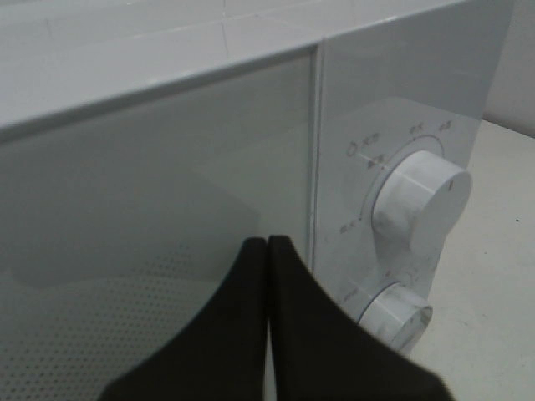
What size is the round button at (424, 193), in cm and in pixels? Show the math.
Physical span: about 3.1 cm
Opposite edges: (398, 240), (444, 159)
Apparent span = sqrt((444 - 398)^2 + (240 - 159)^2) = 93 px
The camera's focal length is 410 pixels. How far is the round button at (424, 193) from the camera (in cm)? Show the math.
Depth = focal length * physical span / apparent span = 410 * 3.1 / 93 = 13.7 cm
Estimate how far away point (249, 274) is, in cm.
9.4
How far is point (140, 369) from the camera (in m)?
0.061
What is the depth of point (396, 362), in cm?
6.1
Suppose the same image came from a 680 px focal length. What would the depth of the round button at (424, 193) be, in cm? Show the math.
Depth = focal length * physical span / apparent span = 680 * 3.1 / 93 = 22.7 cm
